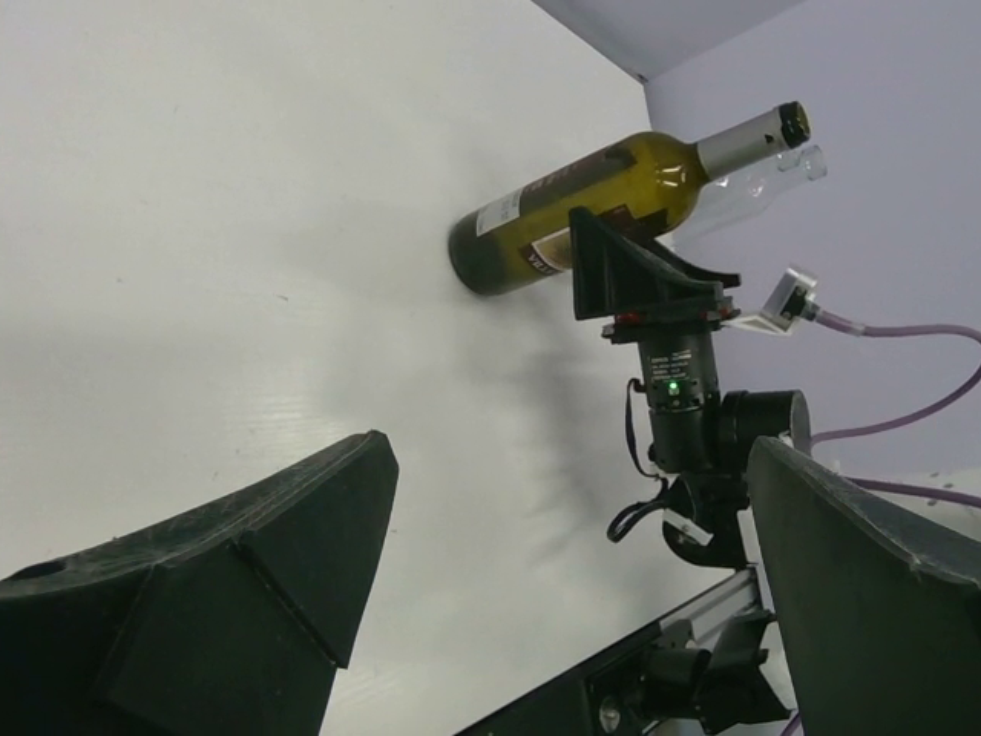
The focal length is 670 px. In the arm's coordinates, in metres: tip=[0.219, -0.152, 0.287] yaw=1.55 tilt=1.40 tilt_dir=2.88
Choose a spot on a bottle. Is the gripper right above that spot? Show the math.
Bottle: pixel (636, 180)
Where the gripper would land: (87, 544)
Error right in the image ≈ 0.201 m
Error up in the image ≈ 0.254 m
Image right, in the arm's axes = (cos(yaw), sin(yaw)) = (cos(1.55), sin(1.55)) = (0.021, 1.000)
Image up, in the arm's axes = (-sin(yaw), cos(yaw)) = (-1.000, 0.021)
Move = error right × image right + error up × image up = 0.201 × (0.021, 1.000) + 0.254 × (-1.000, 0.021) = (-0.250, 0.206) m
Goal = tip + move = (0.219, -0.152) + (-0.250, 0.206) = (-0.031, 0.054) m
Length of the move = √((-0.250)² + 0.206²) = 0.324 m
Lined up (within 0.02 m)? 0.324 ≥ 0.02, so no
